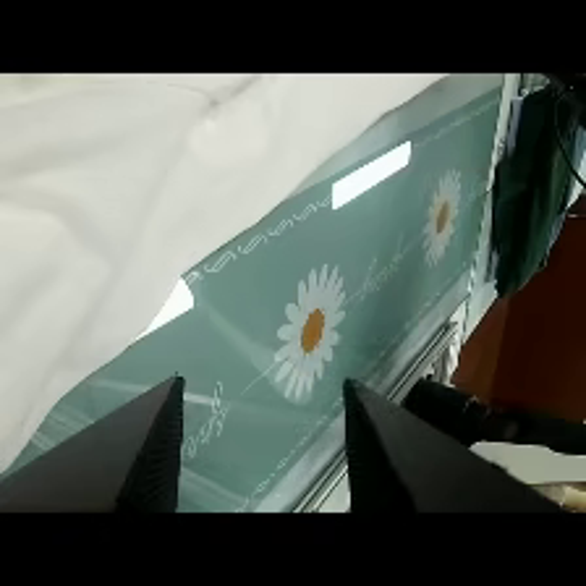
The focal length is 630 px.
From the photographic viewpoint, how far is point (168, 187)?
336 millimetres

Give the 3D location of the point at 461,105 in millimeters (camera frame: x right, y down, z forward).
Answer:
(212, -222, 705)

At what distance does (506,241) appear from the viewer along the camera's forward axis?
3.383 feet

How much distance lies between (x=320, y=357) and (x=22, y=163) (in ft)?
1.187

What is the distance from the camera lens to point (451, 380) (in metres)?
1.027

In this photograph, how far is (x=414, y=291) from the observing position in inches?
29.54

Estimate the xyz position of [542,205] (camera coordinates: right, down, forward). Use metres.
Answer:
(0.417, -0.151, 0.971)

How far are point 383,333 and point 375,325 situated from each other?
0.032m

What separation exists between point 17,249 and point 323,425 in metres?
0.411

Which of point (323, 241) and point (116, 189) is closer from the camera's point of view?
point (116, 189)

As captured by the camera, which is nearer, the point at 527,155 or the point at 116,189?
the point at 116,189

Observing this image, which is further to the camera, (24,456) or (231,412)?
(231,412)

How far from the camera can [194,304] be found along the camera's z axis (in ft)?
1.272

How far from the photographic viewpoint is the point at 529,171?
94.5 centimetres

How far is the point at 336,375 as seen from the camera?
0.613m

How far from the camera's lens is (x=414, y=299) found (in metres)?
0.759

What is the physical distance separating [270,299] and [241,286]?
4.3 centimetres

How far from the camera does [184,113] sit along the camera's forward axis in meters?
0.331

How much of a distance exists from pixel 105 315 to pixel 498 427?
21.64 inches

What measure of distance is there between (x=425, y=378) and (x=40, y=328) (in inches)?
25.50

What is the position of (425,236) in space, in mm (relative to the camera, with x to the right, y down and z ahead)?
(176, -77, 726)

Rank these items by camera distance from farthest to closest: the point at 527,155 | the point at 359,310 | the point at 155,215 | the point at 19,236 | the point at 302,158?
1. the point at 527,155
2. the point at 359,310
3. the point at 302,158
4. the point at 155,215
5. the point at 19,236

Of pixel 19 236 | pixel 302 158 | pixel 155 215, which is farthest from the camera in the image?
pixel 302 158
